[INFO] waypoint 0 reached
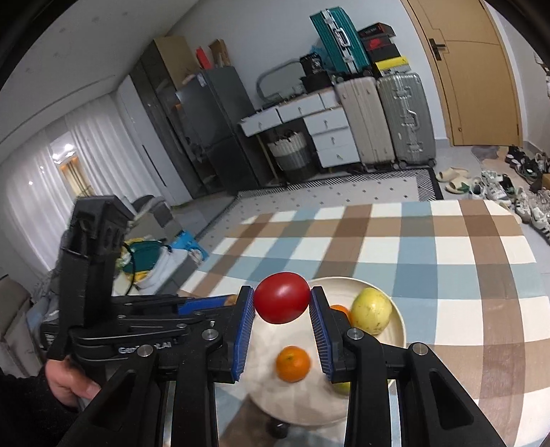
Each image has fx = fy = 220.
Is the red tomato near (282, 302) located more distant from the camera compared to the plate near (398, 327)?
no
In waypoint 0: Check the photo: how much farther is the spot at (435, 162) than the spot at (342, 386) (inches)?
44.9
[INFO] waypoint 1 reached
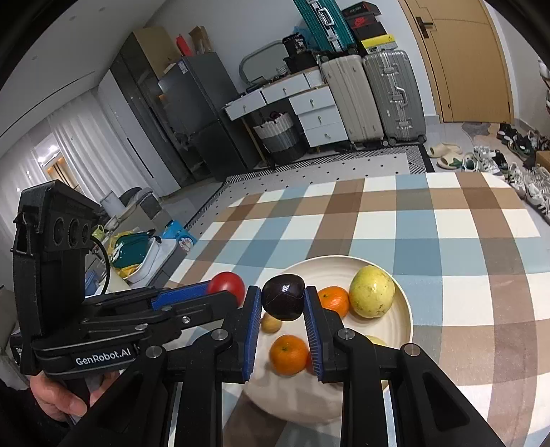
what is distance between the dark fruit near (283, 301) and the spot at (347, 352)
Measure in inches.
2.1
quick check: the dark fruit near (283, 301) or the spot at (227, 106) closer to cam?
dark fruit near (283, 301)
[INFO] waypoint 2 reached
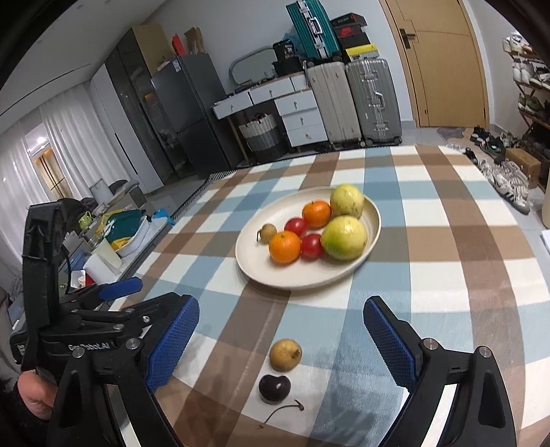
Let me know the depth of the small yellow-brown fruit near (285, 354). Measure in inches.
6.2
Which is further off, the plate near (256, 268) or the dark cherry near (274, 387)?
plate
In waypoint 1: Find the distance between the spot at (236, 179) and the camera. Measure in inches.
87.7
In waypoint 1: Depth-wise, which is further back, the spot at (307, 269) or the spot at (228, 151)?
spot at (228, 151)
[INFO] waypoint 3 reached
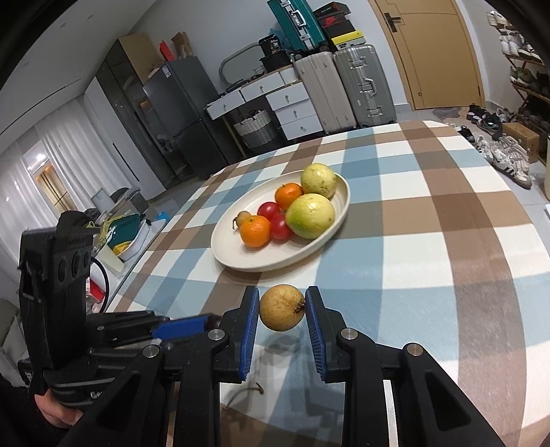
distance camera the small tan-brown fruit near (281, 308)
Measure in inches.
4.5
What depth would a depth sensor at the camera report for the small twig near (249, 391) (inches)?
5.5
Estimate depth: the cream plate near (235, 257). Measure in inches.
11.1
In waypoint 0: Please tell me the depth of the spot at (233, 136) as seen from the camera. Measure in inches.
78.6
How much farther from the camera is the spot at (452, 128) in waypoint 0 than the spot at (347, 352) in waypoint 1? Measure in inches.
52.1
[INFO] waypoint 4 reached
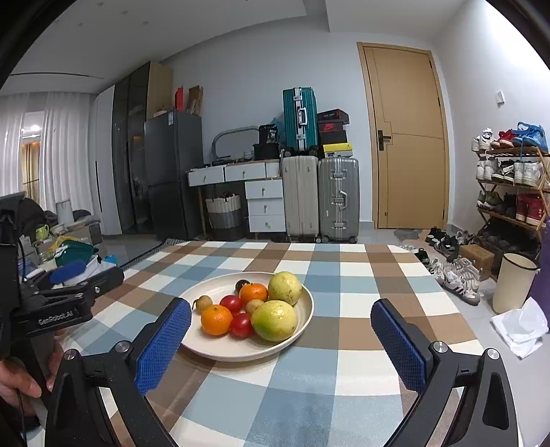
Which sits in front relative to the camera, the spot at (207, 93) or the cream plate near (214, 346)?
cream plate near (214, 346)
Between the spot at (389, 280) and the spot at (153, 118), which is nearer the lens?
spot at (389, 280)
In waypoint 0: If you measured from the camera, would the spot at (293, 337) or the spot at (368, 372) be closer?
spot at (368, 372)
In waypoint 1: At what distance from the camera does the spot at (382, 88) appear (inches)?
47.1
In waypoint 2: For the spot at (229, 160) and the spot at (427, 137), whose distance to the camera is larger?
spot at (229, 160)
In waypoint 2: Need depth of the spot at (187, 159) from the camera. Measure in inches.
97.5
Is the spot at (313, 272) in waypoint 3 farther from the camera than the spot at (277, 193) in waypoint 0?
no
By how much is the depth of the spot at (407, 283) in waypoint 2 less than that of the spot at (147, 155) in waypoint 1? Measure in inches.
98.5
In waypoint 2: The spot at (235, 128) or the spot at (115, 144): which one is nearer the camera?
spot at (235, 128)
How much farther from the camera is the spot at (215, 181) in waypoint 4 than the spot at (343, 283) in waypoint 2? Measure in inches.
69.3
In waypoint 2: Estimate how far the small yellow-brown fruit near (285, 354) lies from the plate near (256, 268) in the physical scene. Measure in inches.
5.4
